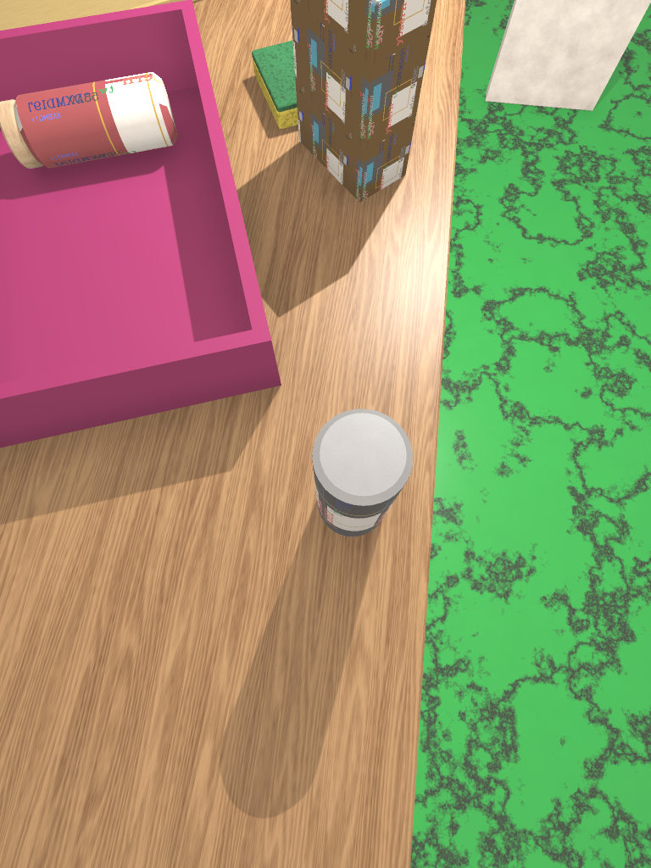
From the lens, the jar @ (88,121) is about 17.4 in away.
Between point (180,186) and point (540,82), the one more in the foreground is point (180,186).
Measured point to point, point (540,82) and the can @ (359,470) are 70.3 in apart.
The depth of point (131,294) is 17.2 in.
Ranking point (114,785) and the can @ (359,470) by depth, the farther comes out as point (114,785).
